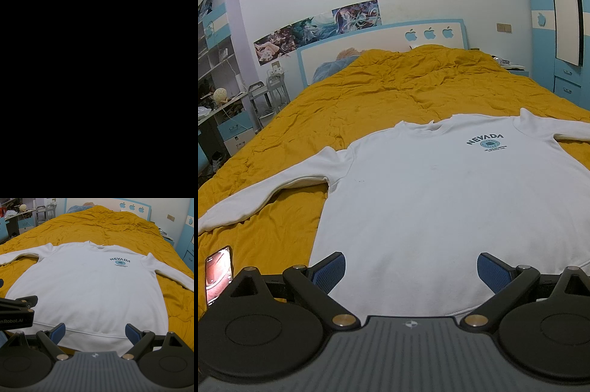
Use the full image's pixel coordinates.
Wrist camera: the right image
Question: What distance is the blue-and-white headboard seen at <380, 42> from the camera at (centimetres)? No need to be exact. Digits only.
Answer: 178

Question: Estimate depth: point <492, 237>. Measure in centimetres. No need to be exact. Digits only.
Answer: 27

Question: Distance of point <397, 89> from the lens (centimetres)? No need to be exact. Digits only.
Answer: 118

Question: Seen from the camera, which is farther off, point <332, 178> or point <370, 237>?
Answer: point <332, 178>

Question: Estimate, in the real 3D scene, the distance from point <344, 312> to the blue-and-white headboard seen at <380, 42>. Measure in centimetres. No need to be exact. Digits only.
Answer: 228

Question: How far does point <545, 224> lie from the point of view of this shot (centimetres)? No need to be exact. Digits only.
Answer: 27

